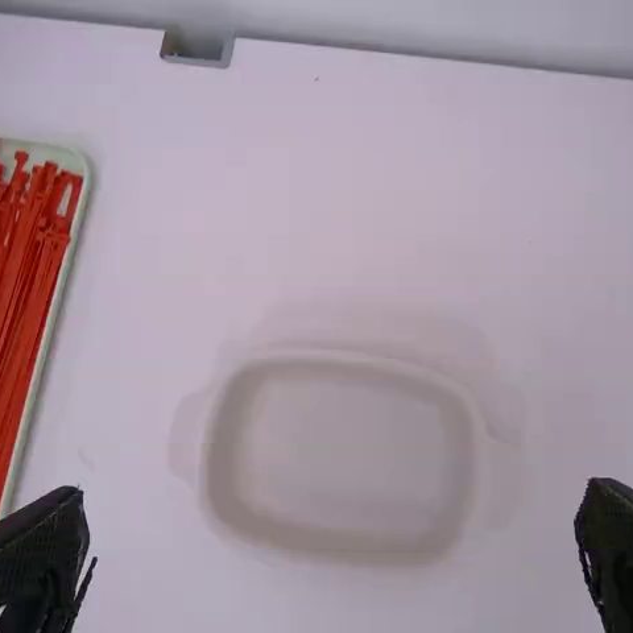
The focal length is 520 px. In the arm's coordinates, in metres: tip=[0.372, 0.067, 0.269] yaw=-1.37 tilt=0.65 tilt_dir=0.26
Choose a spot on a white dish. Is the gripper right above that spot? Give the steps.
White dish: pixel (350, 455)
Going straight down, the gripper lands at: (355, 445)
Gap right in the picture ≈ -0.004 m
Gap up in the picture ≈ -0.007 m
Picture right, in the arm's axes = (cos(yaw), sin(yaw)) = (cos(-1.37), sin(-1.37)) = (0.199, -0.980)
Picture up, in the arm's axes = (-sin(yaw), cos(yaw)) = (0.980, 0.199)
Move = gap right × picture right + gap up × picture up = -0.004 × (0.199, -0.980) + (-0.007) × (0.980, 0.199) = (-0.008, 0.003) m
Target = tip + move = (0.372, 0.067) + (-0.008, 0.003) = (0.364, 0.070) m
Distance to move = √((-0.008)² + 0.003²) = 0.009 m
Lined up (within 0.02 m)? 0.009 < 0.02, so yes
